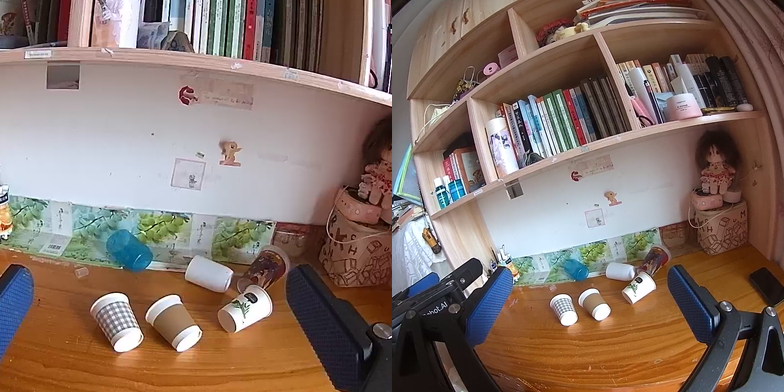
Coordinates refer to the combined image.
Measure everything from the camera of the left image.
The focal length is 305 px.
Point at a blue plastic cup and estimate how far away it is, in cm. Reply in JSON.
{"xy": [129, 251], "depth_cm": 71.1}
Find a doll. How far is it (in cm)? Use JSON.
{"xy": [389, 171], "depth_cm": 59.8}
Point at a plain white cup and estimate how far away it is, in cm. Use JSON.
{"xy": [209, 273], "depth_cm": 65.1}
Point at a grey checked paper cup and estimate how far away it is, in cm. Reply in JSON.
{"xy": [115, 320], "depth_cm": 48.4}
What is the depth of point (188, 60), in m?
0.338
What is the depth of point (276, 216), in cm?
78.2
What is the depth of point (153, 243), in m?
0.825
